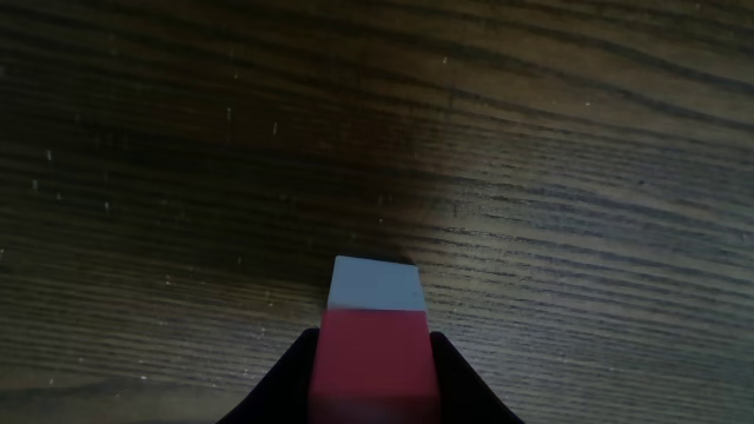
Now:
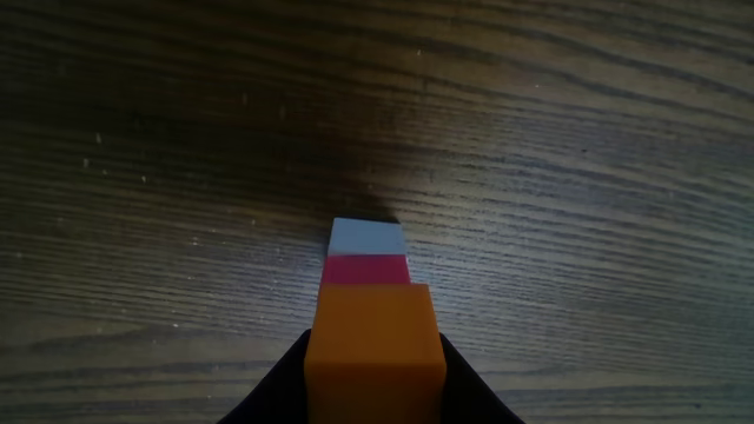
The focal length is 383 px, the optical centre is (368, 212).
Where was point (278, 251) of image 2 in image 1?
[267, 294]
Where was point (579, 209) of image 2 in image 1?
[630, 251]
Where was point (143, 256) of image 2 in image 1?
[104, 296]
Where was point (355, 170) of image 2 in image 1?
[362, 200]
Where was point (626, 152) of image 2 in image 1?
[691, 185]
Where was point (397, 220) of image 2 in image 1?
[412, 261]
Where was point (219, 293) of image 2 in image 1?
[196, 342]
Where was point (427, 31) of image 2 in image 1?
[455, 34]
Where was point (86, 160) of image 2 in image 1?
[35, 182]
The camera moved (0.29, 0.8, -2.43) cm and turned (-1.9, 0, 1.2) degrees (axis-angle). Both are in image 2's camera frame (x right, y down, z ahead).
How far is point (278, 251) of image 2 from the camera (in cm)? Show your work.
In image 1: (267, 294)
Lens distortion: small
Without the rotation = (267, 294) rotated by (1.9, 0, -1.2) degrees = (269, 283)
Disparity in y = 283 - 251 = 32 px
Pixels from centre = 283 - 212 = 71 px
Depth = (focal length × move down - pixels from centre × move ahead) / disparity = (383 × 0.8 - 71 × (-2.43)) / 32 = (306.4 - (-172.53)) / 32 = 478.93 / 32 = 15.0 cm
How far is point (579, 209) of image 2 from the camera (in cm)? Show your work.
In image 1: (630, 251)
Lens distortion: small
Without the rotation = (630, 251) rotated by (1.9, 0, -1.2) degrees = (630, 233)
Disparity in x = 630 - 579 = 51 px
Pixels from centre = 630 - 368 = 262 px
Depth = (focal length × move right - pixels from centre × move ahead) / disparity = (383 × 0.29 - 262 × (-2.43)) / 51 = (111.07 - (-636.66)) / 51 = 747.73 / 51 = 14.7 cm
